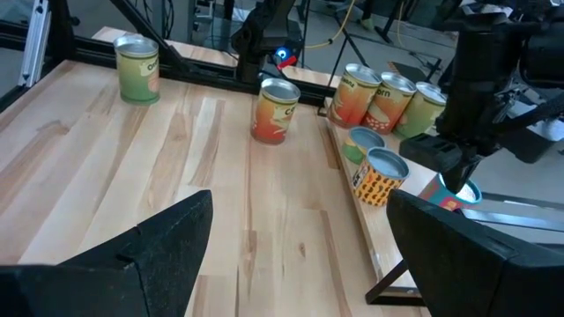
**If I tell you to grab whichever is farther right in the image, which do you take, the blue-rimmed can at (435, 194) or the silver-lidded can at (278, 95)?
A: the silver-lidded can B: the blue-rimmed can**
B

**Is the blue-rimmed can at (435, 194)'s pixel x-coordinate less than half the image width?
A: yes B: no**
B

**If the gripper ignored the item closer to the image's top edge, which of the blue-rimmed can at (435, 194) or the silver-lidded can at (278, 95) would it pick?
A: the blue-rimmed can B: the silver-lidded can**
A

